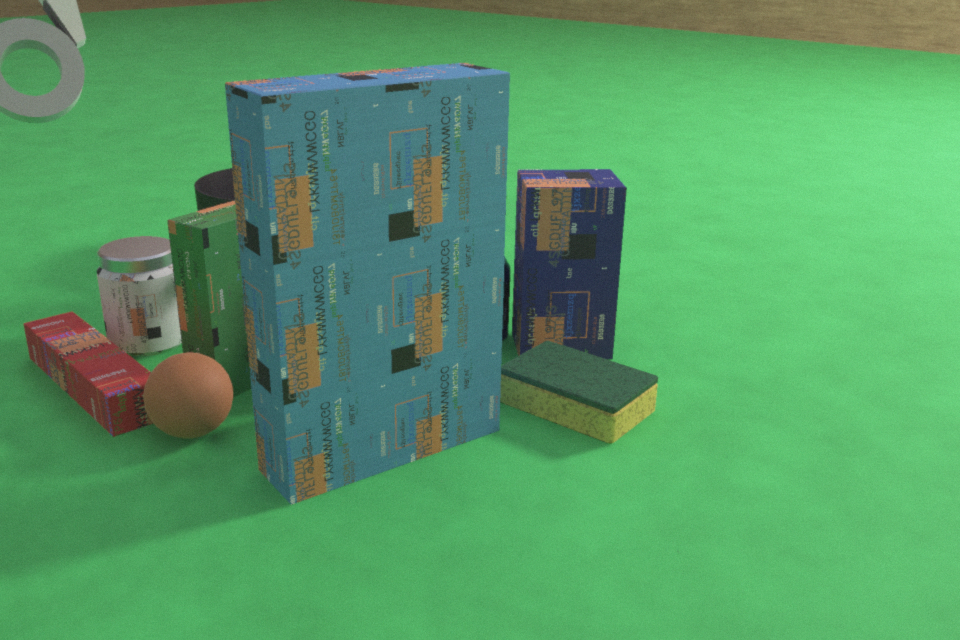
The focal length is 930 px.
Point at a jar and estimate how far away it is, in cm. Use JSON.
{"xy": [139, 295], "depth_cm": 83.8}
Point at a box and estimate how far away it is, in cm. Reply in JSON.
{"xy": [370, 265], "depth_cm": 62.4}
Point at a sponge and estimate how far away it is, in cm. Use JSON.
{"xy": [578, 390], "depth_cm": 74.6}
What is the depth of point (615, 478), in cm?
69.0
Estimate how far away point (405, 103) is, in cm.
59.8
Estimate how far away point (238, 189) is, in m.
0.600
